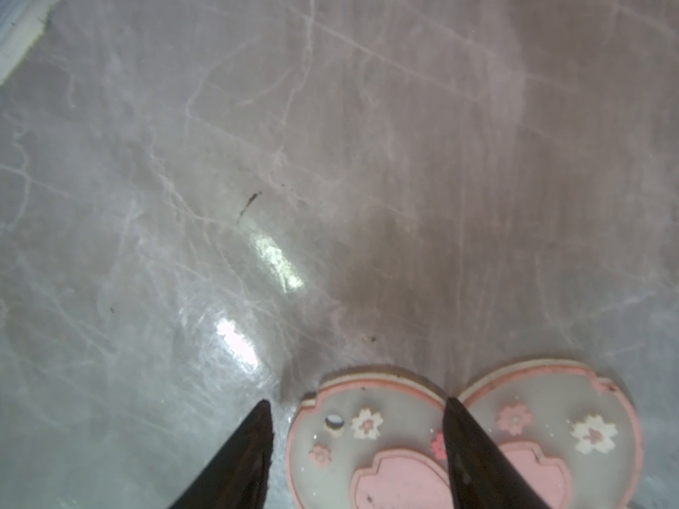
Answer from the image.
I want to know the distance between the gripper fingertips and the pink coaster near column 535, row 444. Round it.
6 cm
